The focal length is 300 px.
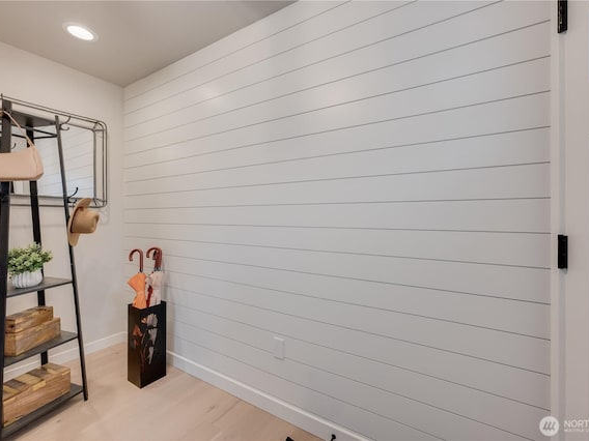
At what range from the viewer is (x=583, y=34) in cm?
90

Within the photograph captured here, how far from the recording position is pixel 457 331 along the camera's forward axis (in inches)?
49.5

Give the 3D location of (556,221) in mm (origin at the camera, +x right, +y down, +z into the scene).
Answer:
(913, 2, 1010)

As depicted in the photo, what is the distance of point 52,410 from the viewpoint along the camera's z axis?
1.87 metres

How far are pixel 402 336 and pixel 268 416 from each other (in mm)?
1056

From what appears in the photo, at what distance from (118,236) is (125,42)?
1.69m

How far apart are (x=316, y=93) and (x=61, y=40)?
1.96 m

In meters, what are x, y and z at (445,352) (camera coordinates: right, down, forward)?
(0.67, 0.58, 1.29)

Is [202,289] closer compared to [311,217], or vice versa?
[311,217]

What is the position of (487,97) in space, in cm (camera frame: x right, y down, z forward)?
(79, -50, 118)

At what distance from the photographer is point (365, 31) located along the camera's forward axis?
1485 mm

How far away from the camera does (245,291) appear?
79.5 inches

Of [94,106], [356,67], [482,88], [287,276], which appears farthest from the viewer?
[94,106]

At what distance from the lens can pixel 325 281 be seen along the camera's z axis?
1643 millimetres

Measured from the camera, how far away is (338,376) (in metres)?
1.61

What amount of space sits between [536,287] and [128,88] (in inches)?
135

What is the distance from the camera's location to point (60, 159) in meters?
2.06

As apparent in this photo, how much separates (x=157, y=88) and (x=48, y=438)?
255 cm

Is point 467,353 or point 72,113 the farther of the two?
point 72,113

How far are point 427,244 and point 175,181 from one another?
1.98 metres

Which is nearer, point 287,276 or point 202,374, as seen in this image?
point 287,276

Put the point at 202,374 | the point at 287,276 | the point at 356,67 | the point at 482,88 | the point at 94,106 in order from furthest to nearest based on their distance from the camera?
the point at 94,106 > the point at 202,374 > the point at 287,276 > the point at 356,67 > the point at 482,88

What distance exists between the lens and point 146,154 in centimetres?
271
